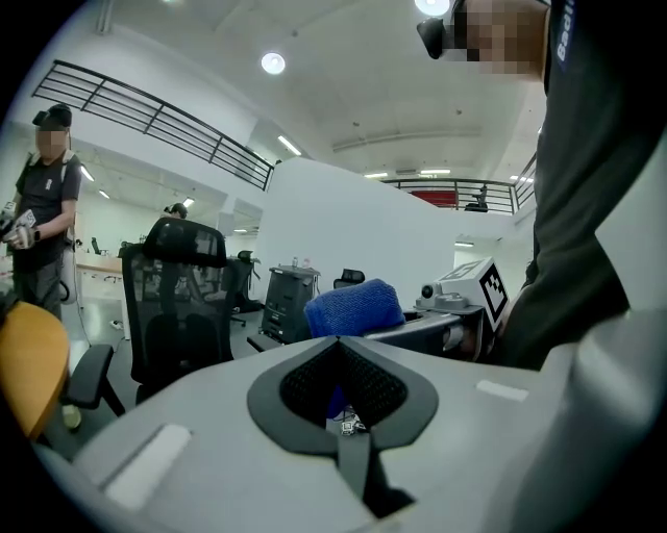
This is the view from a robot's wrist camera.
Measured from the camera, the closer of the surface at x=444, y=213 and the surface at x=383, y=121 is the surface at x=444, y=213.
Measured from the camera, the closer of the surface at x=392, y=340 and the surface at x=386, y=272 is the surface at x=392, y=340.
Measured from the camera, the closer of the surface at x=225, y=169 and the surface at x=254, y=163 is the surface at x=225, y=169.
